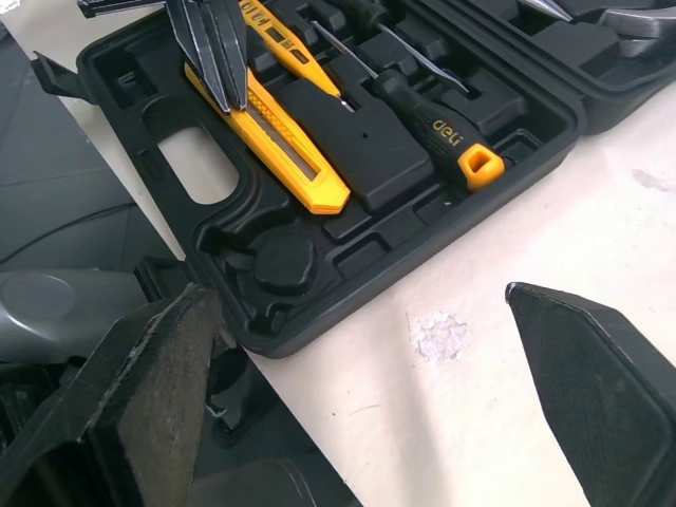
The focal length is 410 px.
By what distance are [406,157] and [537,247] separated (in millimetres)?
73

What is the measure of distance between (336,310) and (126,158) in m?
0.161

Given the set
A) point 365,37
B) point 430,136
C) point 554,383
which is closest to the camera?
point 554,383

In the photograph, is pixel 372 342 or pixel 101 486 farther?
pixel 372 342

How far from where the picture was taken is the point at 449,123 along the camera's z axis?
0.647 feet

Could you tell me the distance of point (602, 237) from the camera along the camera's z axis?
18.4cm

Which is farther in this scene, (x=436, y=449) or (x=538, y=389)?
(x=436, y=449)

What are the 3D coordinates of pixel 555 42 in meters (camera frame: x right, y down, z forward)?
(0.114, -0.110, 0.213)

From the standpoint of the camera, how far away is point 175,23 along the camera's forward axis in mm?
206

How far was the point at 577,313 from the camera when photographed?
2.91 inches

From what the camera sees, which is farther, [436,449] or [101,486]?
[436,449]

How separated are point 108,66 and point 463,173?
0.721 feet

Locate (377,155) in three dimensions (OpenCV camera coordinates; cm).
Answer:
(2.0, -4.8, 20.0)

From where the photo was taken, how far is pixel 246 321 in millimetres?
168

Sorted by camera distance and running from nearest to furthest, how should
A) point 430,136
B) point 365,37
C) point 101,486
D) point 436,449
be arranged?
point 101,486 < point 436,449 < point 430,136 < point 365,37

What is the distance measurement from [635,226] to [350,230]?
12.9 cm

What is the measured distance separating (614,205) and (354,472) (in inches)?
6.49

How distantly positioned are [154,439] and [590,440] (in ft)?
0.233

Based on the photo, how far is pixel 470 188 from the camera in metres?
0.193

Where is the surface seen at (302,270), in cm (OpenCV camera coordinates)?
(-1.5, 0.7, 18.2)

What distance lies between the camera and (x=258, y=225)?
194mm

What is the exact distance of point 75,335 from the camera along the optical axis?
0.344m

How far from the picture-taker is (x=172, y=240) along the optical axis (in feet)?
0.665
